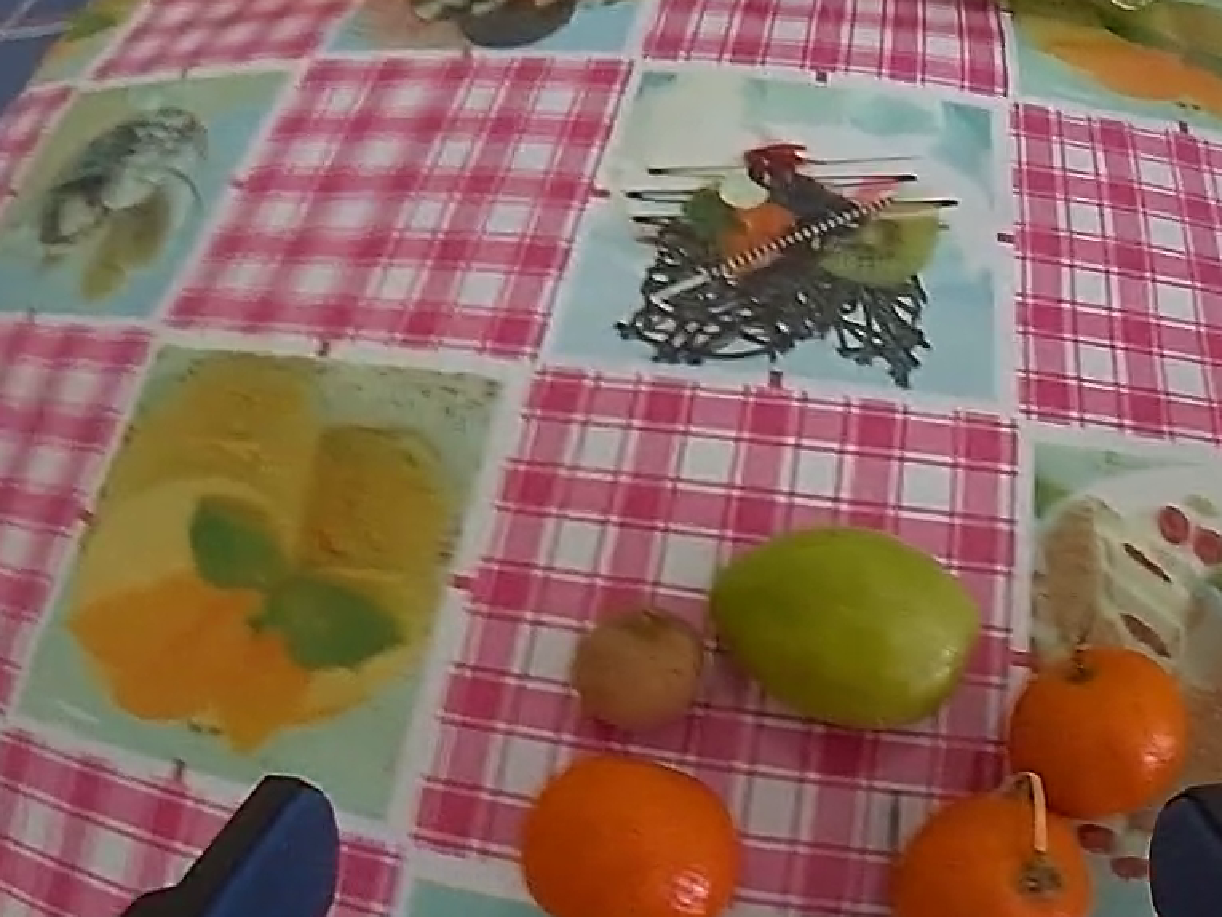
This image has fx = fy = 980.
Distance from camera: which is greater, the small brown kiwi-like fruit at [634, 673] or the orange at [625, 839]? The small brown kiwi-like fruit sits farther back.
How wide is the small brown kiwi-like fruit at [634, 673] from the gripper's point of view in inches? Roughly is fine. The small brown kiwi-like fruit at [634, 673]: about 1 in.
